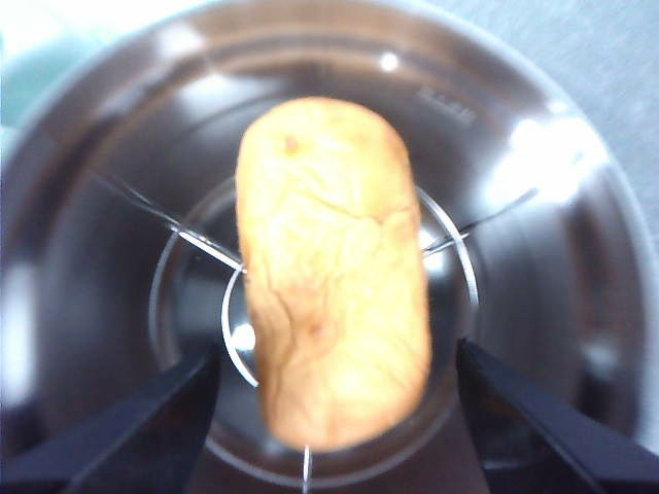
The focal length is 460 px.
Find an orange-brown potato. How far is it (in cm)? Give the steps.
Pixel: (332, 272)
Opposite edges: (315, 98), (353, 443)
Size in pixels = √((353 - 315)² + (443 - 98)²) = 347 px
True size ≈ 8.5 cm
Distance from the camera = focal length · true size / size in pixels = 460 · 8.5 / 347 = 11.3 cm
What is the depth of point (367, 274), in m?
0.109
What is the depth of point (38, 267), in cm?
15.1
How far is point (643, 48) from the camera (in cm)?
25.6
